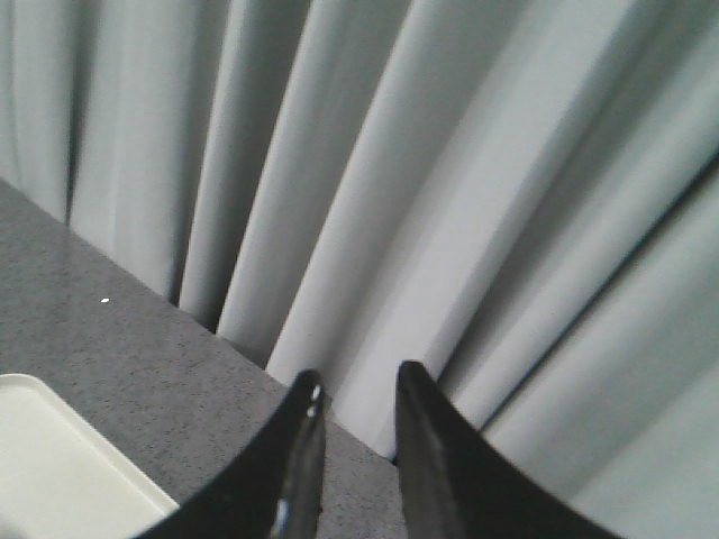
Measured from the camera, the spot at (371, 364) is 60.7cm away.
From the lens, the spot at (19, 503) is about 45.7cm away.
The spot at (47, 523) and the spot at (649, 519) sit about 53.2cm from each other.
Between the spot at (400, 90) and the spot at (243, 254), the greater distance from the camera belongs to the spot at (243, 254).
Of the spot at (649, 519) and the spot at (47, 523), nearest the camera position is the spot at (47, 523).
